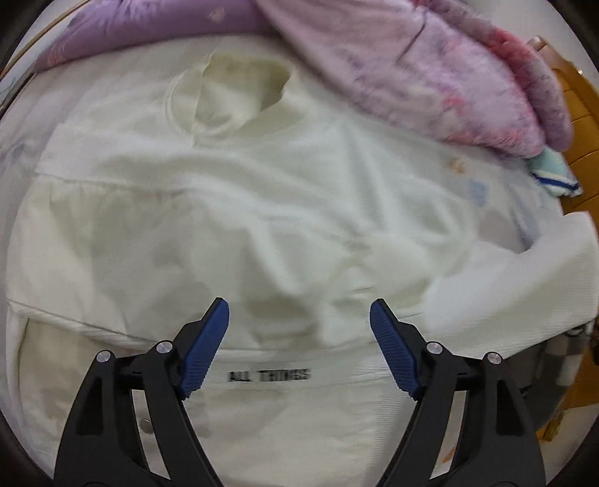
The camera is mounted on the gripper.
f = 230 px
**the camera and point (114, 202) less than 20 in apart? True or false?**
True

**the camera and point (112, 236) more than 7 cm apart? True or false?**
True

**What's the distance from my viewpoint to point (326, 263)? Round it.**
20 cm

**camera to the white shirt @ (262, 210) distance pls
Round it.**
20 cm

